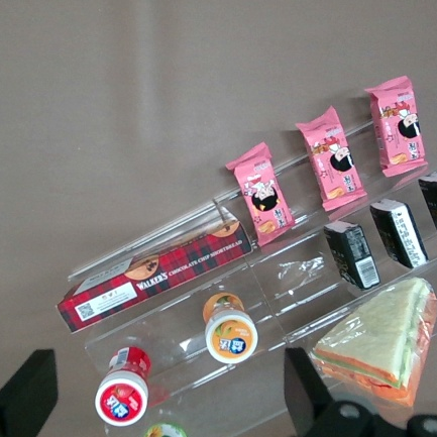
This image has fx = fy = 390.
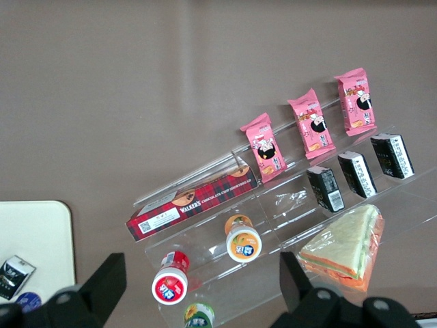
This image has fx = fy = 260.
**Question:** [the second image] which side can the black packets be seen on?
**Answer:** right

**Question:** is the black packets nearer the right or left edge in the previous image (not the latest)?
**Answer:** right

